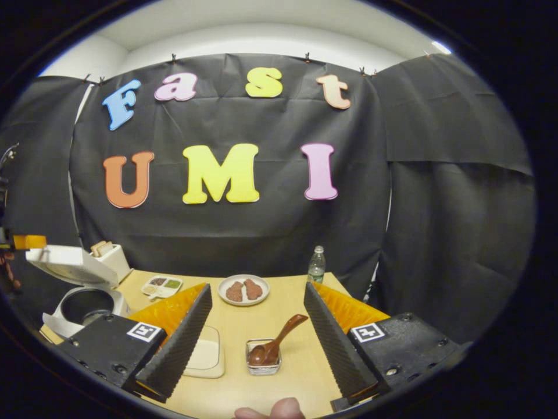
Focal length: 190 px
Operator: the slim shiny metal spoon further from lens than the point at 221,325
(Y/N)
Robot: no slim shiny metal spoon in this image
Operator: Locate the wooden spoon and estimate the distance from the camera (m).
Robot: 291,325, 0.31 metres
